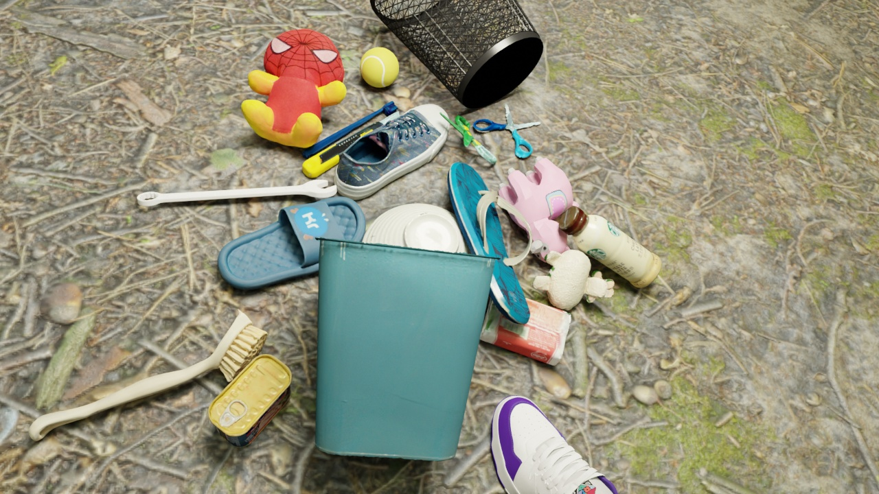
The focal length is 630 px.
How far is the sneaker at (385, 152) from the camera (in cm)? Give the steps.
Opposite edges: (335, 181), (448, 116)
True size across the line of sight ≈ 20.1 cm
Size in pixels = sqrt((448 - 335)^2 + (181 - 116)^2) = 130 px
Distance from the camera = focal length * true size / size in pixels = 630 * 20.1 / 130 = 97.4 cm
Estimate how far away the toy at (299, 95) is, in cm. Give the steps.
Opposite edges: (325, 35), (261, 137)
True size across the line of sight ≈ 18.9 cm
Size in pixels = sqrt((325 - 261)^2 + (137 - 35)^2) = 120 px
Distance from the camera = focal length * true size / size in pixels = 630 * 18.9 / 120 = 99.2 cm
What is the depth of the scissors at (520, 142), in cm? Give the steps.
Opposite edges: (475, 121), (530, 155)
True size across the line of sight ≈ 11.1 cm
Size in pixels = sqrt((530 - 475)^2 + (155 - 121)^2) = 65 px
Distance from the camera = focal length * true size / size in pixels = 630 * 11.1 / 65 = 107.6 cm
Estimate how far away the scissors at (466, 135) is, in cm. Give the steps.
Opposite edges: (441, 113), (495, 163)
True size across the line of sight ≈ 12.0 cm
Size in pixels = sqrt((495 - 441)^2 + (163 - 113)^2) = 74 px
Distance from the camera = focal length * true size / size in pixels = 630 * 12.0 / 74 = 102.2 cm
